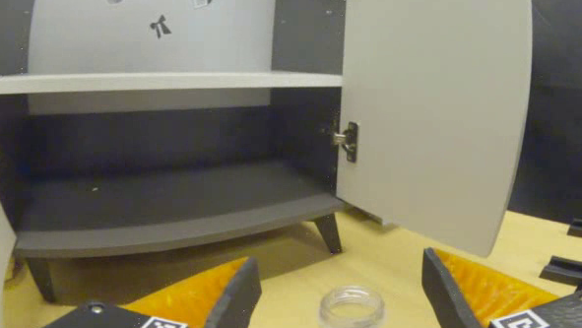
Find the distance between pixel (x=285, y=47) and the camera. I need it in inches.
23.8 inches
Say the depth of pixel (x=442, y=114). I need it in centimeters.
30.6 centimeters
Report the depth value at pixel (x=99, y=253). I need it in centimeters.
32.6 centimeters
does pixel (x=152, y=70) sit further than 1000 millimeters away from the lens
No
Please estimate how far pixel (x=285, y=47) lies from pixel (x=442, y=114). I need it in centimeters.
40.7 centimeters
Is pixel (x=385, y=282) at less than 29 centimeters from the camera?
No
